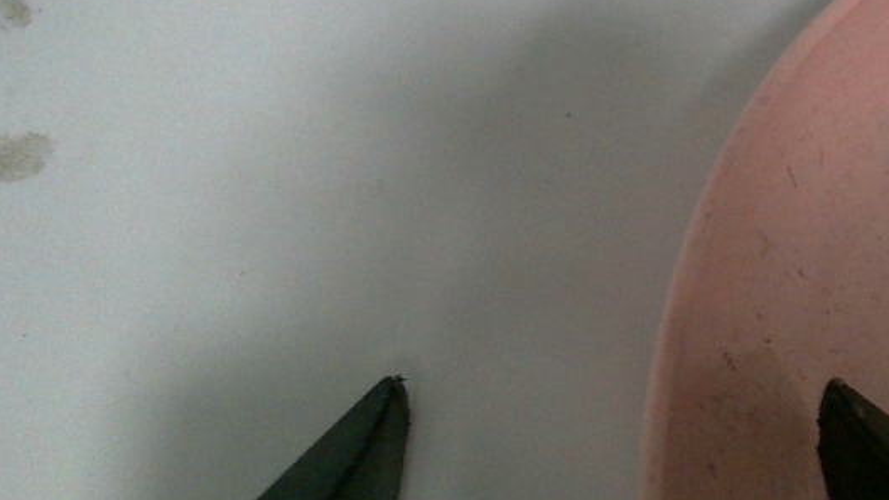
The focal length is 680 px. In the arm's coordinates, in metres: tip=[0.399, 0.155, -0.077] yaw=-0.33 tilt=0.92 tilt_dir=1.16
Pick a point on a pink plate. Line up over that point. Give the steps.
Pink plate: at (881, 242)
Where the gripper would land: (594, 386)
Offset right in the image ≈ 0.050 m
Offset up in the image ≈ 0.027 m
Image right, in the arm's axes = (cos(yaw), sin(yaw)) = (cos(-0.33), sin(-0.33)) = (0.946, -0.324)
Image up, in the arm's axes = (-sin(yaw), cos(yaw)) = (0.324, 0.946)
Move = offset right × image right + offset up × image up = 0.050 × (0.946, -0.324) + 0.027 × (0.324, 0.946) = (0.056, 0.009) m
Target = tip + move = (0.399, 0.155) + (0.056, 0.009) = (0.455, 0.164) m
Length of the move = √(0.056² + 0.009²) = 0.057 m
Lined up before the move (within 0.02 m)? 0.057 ≥ 0.02, so no
